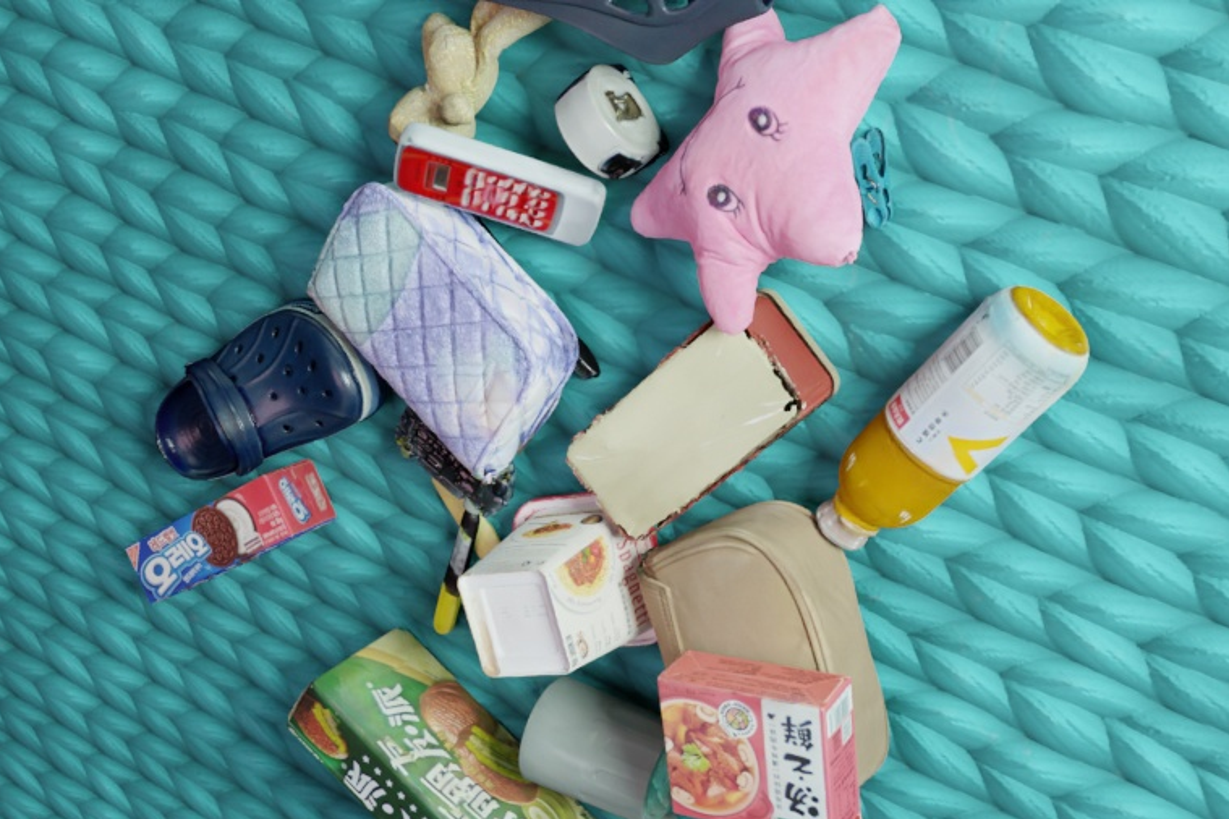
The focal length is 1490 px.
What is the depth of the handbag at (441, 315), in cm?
102.7
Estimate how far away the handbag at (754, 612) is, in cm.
98.2
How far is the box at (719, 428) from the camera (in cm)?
95.2
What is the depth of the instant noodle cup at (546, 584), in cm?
103.2
